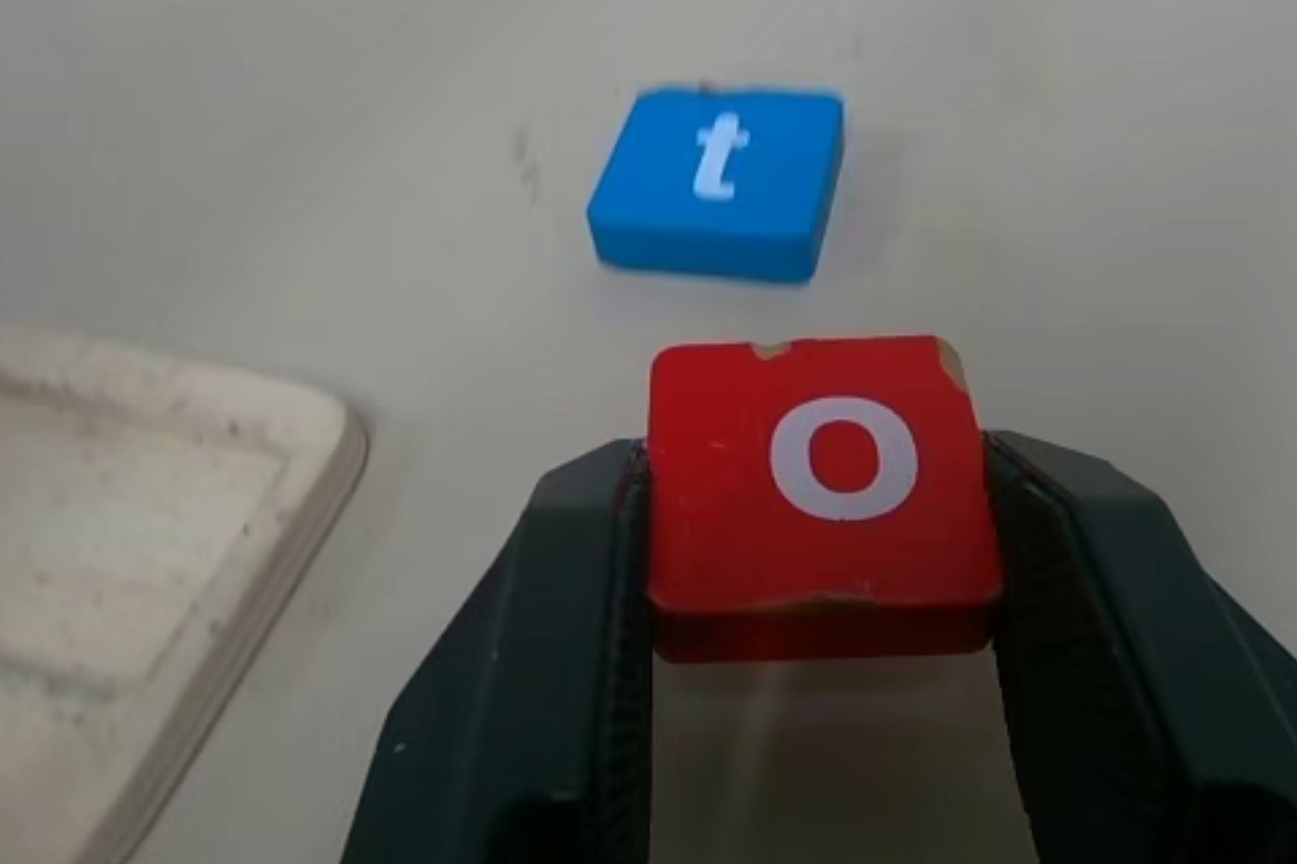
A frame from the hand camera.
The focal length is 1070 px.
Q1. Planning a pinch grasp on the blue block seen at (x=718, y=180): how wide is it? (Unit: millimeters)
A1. about 31 millimeters

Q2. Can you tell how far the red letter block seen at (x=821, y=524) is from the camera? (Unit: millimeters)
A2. about 90 millimeters

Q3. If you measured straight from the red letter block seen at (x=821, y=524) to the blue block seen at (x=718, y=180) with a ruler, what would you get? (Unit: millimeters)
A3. about 65 millimeters

